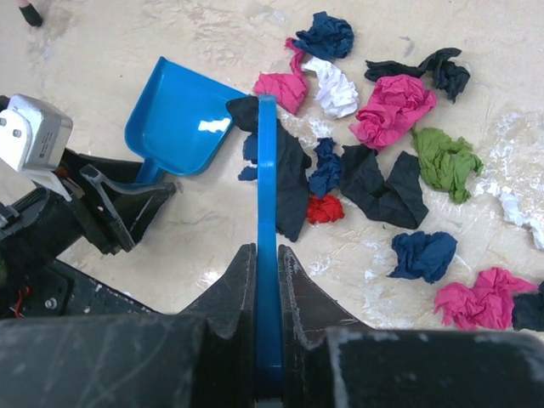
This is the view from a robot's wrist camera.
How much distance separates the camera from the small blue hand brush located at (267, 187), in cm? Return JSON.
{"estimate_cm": 12.9}
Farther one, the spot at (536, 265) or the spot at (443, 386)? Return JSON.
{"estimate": "spot at (536, 265)"}
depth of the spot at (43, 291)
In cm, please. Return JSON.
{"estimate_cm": 46.0}
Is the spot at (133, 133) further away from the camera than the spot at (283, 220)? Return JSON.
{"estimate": true}
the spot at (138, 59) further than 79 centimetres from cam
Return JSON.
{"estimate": false}
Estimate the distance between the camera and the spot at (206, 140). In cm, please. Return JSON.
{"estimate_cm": 40.5}
